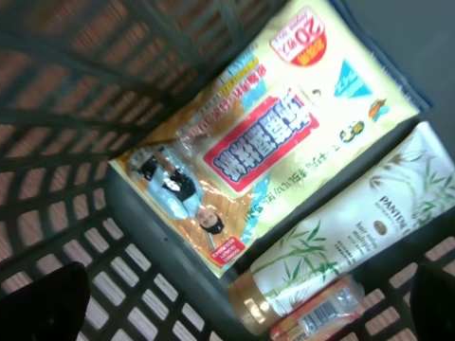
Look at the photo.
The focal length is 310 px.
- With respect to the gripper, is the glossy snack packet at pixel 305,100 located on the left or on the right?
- To bring the tool in line with the glossy snack packet at pixel 305,100, nudge it right.
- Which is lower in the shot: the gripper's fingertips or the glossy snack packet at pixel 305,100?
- In the shot, the gripper's fingertips appear lower than the glossy snack packet at pixel 305,100.
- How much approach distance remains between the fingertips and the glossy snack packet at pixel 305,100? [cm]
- Along the tool axis, the glossy snack packet at pixel 305,100 sits beyond the tool tip by 16 cm.
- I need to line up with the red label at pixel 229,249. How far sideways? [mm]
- The left-right offset of the red label at pixel 229,249 with respect to the end effector is 12 mm to the left.
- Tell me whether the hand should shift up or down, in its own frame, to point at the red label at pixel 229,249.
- For pointing at the red label at pixel 229,249, the required vertical shift in the gripper's own frame is down.
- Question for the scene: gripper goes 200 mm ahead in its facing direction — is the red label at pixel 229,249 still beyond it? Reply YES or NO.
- NO
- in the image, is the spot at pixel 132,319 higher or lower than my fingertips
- In the image, the spot at pixel 132,319 appears lower than the fingertips.
